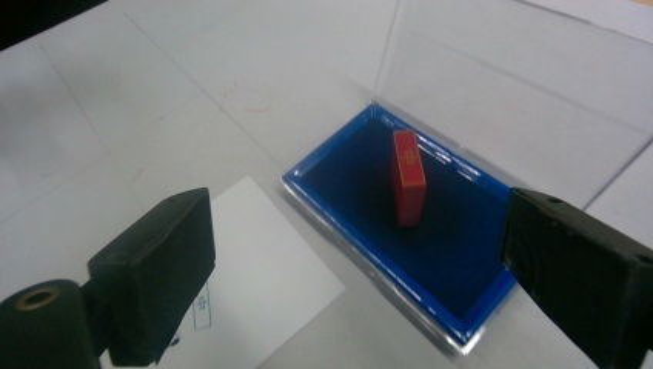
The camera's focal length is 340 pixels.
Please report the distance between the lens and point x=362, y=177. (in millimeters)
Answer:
200 millimeters
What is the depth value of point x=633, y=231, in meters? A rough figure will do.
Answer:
0.18 meters
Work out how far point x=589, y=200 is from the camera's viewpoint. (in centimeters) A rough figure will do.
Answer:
19 centimeters
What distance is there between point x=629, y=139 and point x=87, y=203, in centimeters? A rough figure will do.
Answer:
37 centimeters
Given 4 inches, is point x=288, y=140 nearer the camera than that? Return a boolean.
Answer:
false
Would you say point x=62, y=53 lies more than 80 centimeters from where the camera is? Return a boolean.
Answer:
false
